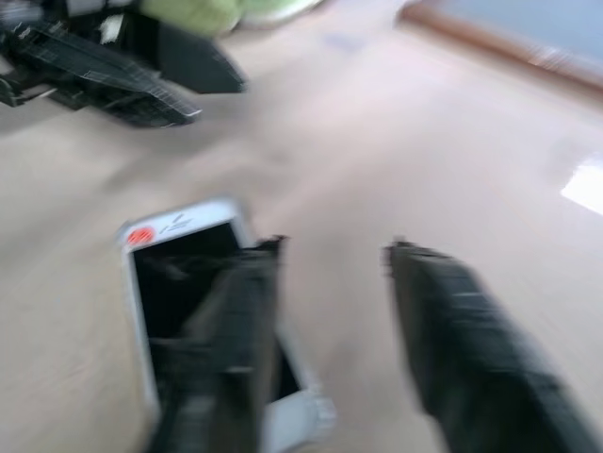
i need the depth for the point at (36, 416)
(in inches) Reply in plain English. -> The camera sees the point at (36, 416) at a depth of 5.0 in.
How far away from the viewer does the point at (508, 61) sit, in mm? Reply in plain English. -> Along the camera's viewing axis, the point at (508, 61) is 272 mm out.
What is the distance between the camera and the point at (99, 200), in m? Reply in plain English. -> Measured from the camera, the point at (99, 200) is 0.193 m away.
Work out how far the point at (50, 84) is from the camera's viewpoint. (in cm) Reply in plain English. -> Relative to the camera, the point at (50, 84) sits at a depth of 15.1 cm.
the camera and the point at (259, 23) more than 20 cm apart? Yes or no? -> yes
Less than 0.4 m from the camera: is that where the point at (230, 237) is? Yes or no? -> yes
